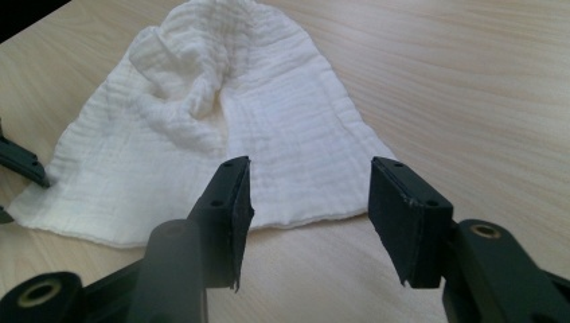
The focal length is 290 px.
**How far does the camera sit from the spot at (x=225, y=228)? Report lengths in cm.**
I'd say 7.1 cm.

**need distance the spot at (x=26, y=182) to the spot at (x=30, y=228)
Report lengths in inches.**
Best guess: 2.0 in.

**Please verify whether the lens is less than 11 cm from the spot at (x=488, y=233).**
yes

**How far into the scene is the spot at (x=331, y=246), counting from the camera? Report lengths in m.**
I'd say 0.152 m.

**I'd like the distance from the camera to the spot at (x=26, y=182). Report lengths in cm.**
Roughly 23.5 cm.

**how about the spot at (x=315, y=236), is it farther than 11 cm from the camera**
yes

